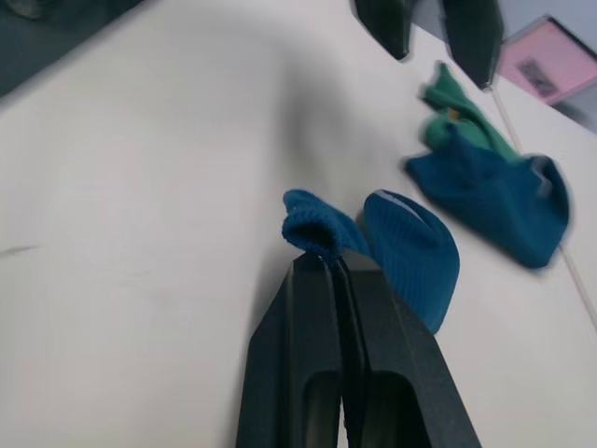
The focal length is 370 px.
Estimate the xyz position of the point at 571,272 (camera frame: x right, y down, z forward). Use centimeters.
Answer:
(26.9, 5.0, 35.6)

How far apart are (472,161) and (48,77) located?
29.8cm

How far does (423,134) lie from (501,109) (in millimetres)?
258

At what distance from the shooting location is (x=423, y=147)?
1.113 feet

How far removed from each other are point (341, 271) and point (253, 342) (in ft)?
0.077

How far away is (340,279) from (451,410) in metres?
0.030

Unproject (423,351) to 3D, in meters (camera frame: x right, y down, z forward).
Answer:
(0.021, 0.022, 0.062)

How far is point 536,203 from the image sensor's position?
0.319 meters

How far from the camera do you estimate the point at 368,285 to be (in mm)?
72

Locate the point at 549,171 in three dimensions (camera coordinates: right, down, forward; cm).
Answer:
(23.2, -4.7, 33.4)

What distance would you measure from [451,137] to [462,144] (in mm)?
11

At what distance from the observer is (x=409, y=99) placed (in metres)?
0.379

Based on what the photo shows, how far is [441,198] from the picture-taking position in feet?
0.937

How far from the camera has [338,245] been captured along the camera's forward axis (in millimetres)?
86

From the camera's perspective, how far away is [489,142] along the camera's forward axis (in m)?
0.367

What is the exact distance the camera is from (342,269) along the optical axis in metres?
0.077

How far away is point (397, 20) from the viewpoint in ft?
0.474
